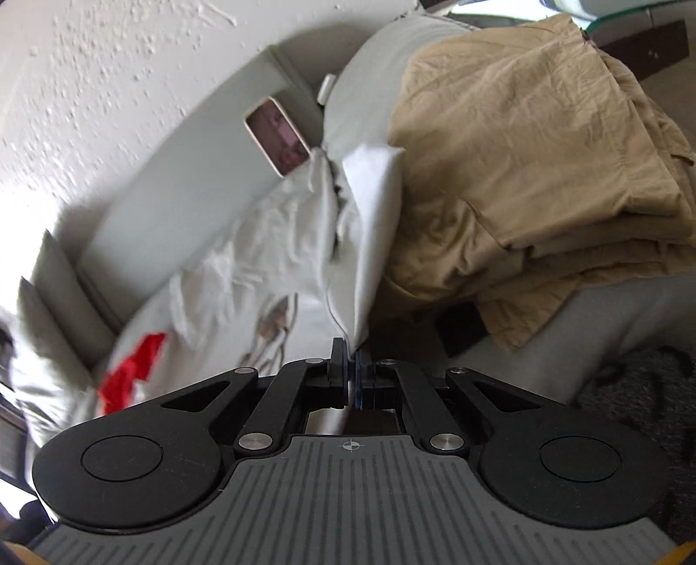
**Question:** What's the distance from my viewpoint to the phone at (278, 137)?
(A) 49.8 inches
(B) 31.4 inches
(C) 19.8 inches
(D) 12.5 inches
**Answer:** C

**Question:** Which of the point at (206, 434) and the point at (96, 211) is at the front, depth-wise?
(A) the point at (206, 434)
(B) the point at (96, 211)
**Answer:** A

**Question:** Can you tell if the point at (488, 363) is closer to the camera than the point at (243, 332)?
(A) Yes
(B) No
**Answer:** A

**Question:** Report the depth value at the point at (99, 200).
(A) 26.4 inches
(B) 14.6 inches
**Answer:** A

**Question:** Depth of the point at (209, 350) from the viewer?
(A) 13.8 inches
(B) 28.9 inches
**Answer:** A

**Question:** Taking 2 inches as the threshold, is the point at (277, 423) beyond it from the camera?
(A) Yes
(B) No
**Answer:** A

